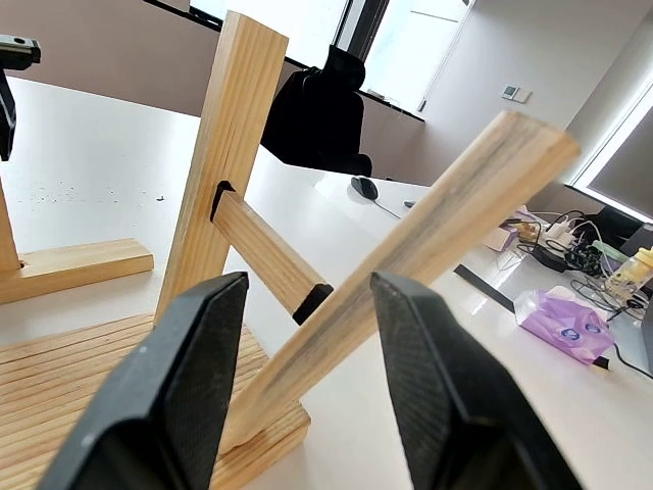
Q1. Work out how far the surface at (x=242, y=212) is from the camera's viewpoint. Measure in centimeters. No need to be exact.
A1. Roughly 19 cm from the viewpoint.

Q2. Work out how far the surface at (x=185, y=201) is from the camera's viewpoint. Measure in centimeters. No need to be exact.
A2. Roughly 21 cm from the viewpoint.

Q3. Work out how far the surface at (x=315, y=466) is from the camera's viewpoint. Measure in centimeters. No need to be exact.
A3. Roughly 22 cm from the viewpoint.

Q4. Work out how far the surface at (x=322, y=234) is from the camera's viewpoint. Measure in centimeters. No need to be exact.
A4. Roughly 54 cm from the viewpoint.

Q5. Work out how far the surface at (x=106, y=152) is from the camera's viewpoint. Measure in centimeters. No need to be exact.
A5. Roughly 49 cm from the viewpoint.

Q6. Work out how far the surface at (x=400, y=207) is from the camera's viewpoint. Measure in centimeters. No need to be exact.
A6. Roughly 88 cm from the viewpoint.

